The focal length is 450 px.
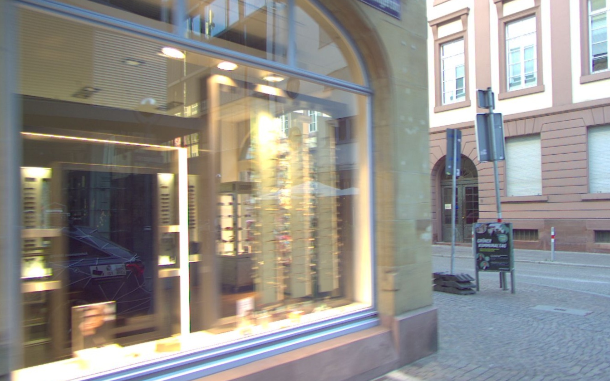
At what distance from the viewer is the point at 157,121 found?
8820 millimetres

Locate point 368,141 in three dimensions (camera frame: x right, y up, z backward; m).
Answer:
(0.61, 0.45, -4.42)

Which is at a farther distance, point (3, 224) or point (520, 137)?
point (520, 137)

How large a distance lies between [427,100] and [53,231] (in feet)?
12.0

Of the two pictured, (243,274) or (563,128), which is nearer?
(243,274)

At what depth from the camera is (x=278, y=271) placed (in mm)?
8306

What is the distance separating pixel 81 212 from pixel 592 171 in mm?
16434

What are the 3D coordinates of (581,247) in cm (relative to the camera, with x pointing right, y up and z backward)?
(919, -184, -1537)

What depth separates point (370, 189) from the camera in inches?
174

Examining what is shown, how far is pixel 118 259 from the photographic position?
131 inches

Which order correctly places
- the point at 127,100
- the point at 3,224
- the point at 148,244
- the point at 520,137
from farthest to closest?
the point at 520,137 > the point at 127,100 > the point at 148,244 > the point at 3,224

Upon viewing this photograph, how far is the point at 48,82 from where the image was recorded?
5.63m

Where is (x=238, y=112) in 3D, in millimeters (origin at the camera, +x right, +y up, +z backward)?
(-1376, 1537, -9273)

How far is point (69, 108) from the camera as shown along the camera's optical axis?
7715mm

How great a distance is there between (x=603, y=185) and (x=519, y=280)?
324 inches

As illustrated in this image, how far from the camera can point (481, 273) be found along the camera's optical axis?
8.64 m

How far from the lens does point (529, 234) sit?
661 inches

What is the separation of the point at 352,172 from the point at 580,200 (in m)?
13.8

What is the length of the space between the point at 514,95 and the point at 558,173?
3.21 metres

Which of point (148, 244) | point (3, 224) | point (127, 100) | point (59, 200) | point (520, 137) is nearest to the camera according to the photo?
point (3, 224)

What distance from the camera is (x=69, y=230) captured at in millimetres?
3153

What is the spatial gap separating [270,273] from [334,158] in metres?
4.54
